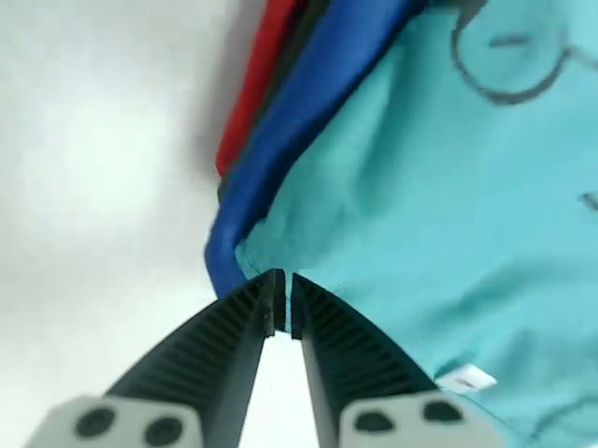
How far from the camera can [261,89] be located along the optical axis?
15.8cm

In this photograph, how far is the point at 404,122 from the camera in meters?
0.124

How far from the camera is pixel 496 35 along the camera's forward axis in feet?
0.387

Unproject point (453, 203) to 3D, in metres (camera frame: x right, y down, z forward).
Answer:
(0.045, -0.007, 0.130)

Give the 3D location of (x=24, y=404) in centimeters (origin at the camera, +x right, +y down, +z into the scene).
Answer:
(-15.1, 9.6, 22.3)

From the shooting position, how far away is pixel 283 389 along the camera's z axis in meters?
0.237

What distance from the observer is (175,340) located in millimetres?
99

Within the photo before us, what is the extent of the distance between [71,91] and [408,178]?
143 mm

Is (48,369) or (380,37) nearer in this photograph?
(380,37)

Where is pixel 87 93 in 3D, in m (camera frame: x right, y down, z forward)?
(-0.091, -0.054, 0.175)

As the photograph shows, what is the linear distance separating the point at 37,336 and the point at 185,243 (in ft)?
0.296

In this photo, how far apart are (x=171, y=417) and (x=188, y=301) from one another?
144 millimetres

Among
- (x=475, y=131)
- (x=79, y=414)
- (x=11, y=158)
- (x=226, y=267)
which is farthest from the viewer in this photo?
(x=11, y=158)

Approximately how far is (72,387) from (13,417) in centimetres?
3.9

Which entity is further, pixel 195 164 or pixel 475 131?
pixel 195 164

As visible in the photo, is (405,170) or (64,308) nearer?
(405,170)

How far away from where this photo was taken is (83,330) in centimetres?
21.3

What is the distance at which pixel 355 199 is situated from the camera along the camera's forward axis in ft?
0.420

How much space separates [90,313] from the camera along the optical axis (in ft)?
0.688

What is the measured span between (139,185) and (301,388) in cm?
14.0

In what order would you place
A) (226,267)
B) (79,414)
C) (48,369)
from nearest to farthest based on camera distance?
(79,414) → (226,267) → (48,369)

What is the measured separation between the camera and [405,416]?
0.074 metres

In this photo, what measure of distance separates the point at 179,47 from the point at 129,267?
104 mm
